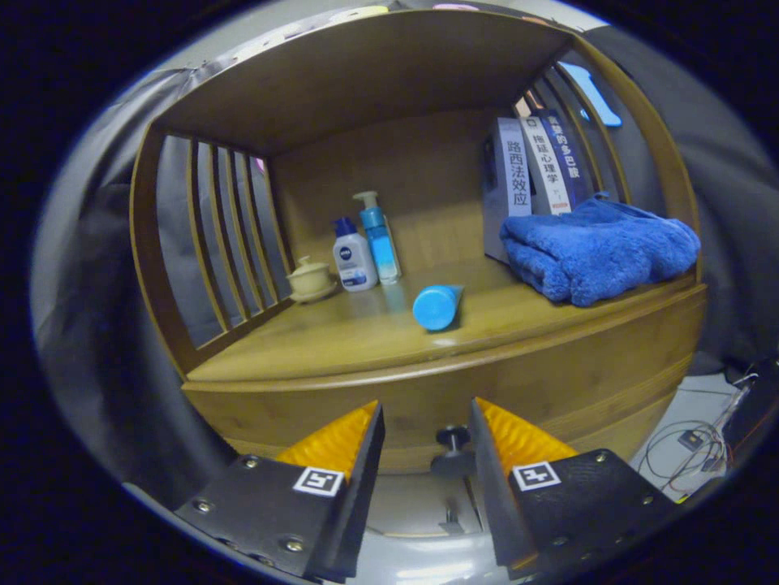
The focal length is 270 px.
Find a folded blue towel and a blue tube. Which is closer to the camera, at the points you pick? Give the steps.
Folded blue towel: at (598, 250), depth ≈ 15.9 cm
Blue tube: at (437, 306), depth ≈ 19.2 cm
Comparison: 15.9 < 19.2
Answer: folded blue towel
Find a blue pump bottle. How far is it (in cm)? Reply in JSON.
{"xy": [379, 237], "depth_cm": 42.0}
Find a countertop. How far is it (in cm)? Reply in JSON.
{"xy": [306, 345], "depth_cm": 21.9}
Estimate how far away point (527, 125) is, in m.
0.274
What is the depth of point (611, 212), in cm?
23.7
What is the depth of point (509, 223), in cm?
28.4
